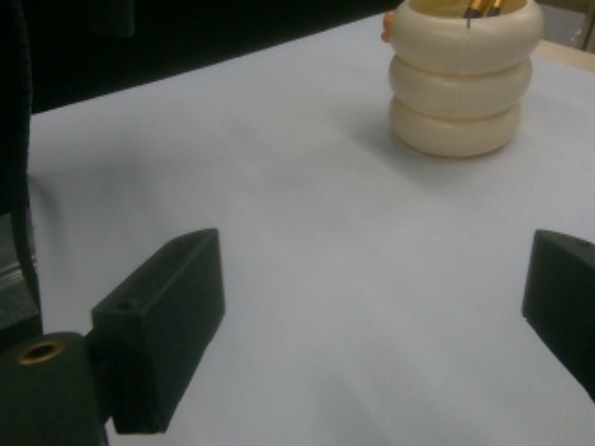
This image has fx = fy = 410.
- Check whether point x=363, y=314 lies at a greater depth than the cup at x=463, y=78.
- No.
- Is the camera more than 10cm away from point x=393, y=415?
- Yes.
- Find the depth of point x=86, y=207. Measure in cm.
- It's 31.6cm away.
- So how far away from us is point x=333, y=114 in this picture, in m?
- I'd say 0.371m.
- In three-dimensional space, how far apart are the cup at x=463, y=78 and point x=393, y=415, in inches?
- It comes to 8.1in.
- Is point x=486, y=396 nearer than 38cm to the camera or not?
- Yes.
